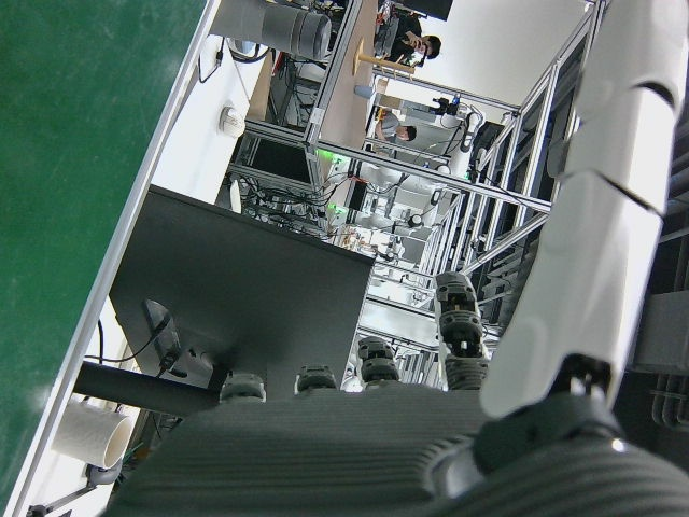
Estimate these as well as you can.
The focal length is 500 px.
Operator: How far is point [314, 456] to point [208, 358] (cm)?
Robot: 62.4 cm.
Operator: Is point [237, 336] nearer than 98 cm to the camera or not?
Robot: Yes.
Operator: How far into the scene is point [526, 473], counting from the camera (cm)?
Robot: 6.4 cm.
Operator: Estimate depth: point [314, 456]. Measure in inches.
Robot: 3.2 in.
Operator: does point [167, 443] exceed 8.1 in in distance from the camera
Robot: No.
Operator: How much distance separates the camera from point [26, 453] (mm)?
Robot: 234 mm.
